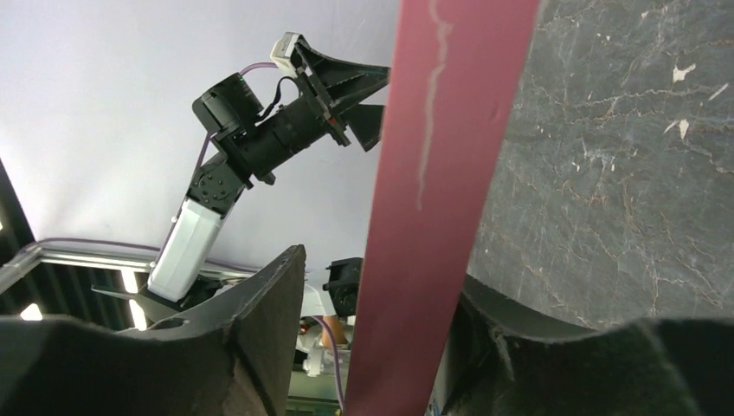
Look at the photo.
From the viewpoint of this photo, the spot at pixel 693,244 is 15 centimetres away.
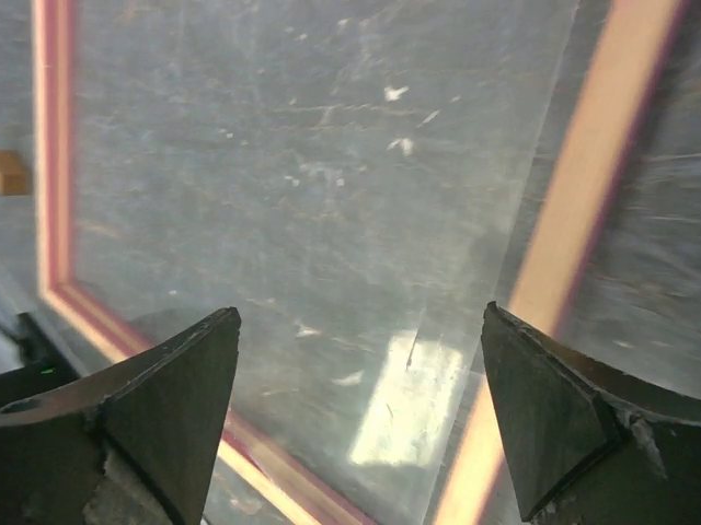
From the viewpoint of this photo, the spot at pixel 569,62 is 17 centimetres away.
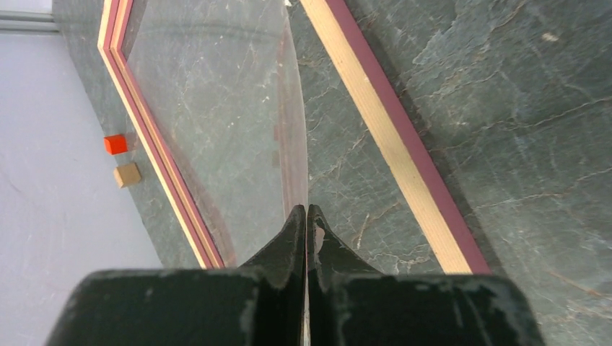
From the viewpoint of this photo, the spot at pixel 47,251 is 54 centimetres away.
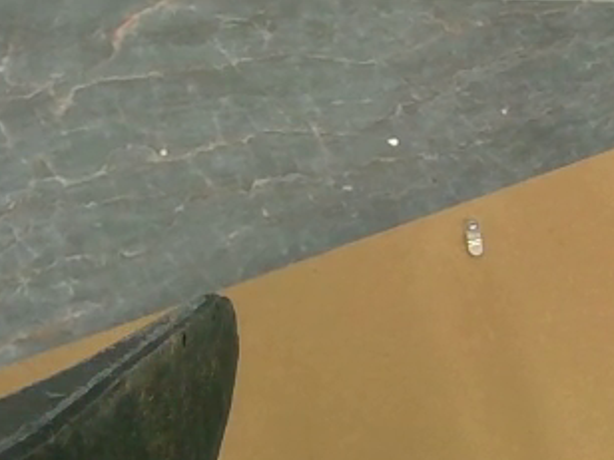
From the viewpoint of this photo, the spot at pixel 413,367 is 45 centimetres away.
